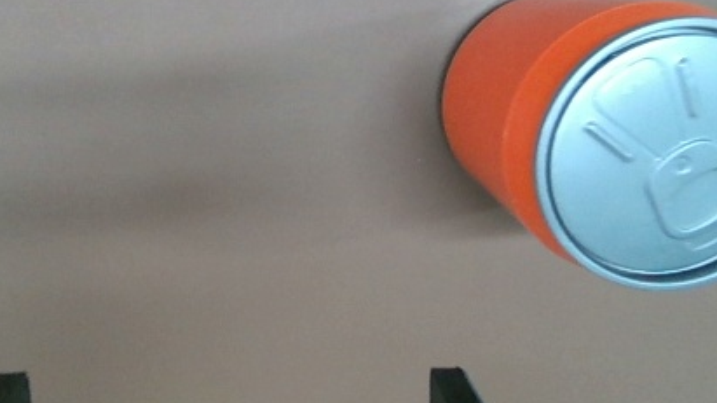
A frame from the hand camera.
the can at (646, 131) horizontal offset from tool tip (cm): right: 22.5
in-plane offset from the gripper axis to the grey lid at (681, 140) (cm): right: 24.6; up: 3.0
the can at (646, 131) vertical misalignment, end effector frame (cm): up: 3.5
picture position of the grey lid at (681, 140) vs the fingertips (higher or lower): higher
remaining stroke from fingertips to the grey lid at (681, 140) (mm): 225
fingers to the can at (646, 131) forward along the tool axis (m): 0.225
